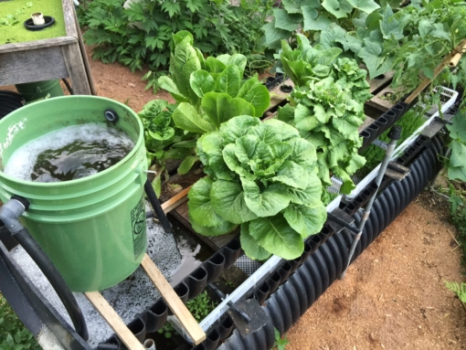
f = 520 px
1. Tell me the distance between the camera and the green plastic bucket at (39,90). (in feet) Round it. Just the number.
10
2. Guess how far the black tubing at (54,281) is from the lens. (in feet) Round it. Just the number.
4
